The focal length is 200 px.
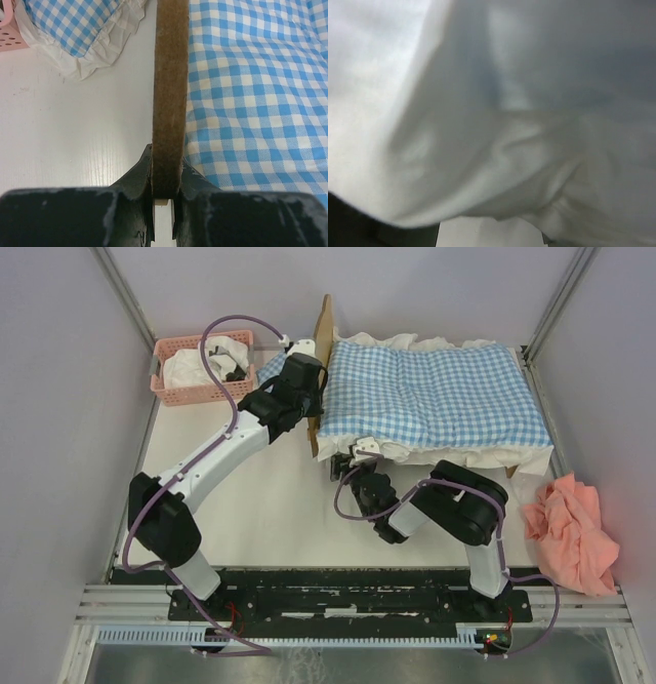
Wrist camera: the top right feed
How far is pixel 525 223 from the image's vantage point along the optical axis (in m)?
0.190

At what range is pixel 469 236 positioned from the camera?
18.7 centimetres

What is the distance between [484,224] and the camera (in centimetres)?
19.2

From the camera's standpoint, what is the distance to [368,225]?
0.189 ft

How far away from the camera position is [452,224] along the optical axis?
0.195 m

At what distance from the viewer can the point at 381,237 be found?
0.205 feet

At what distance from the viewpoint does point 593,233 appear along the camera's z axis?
2.46 inches

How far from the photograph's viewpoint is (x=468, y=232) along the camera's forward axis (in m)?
0.189
